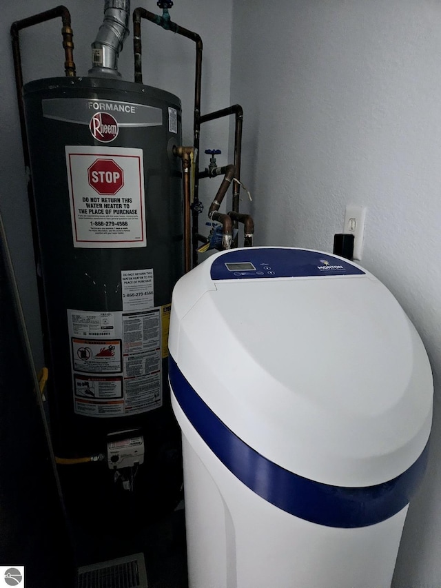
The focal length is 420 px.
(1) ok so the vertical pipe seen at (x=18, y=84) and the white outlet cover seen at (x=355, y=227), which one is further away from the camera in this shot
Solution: the vertical pipe
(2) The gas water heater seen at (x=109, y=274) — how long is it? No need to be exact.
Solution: 138 centimetres
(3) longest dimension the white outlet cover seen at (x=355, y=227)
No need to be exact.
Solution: 13 centimetres
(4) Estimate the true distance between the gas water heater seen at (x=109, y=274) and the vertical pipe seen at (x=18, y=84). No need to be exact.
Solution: 77 centimetres
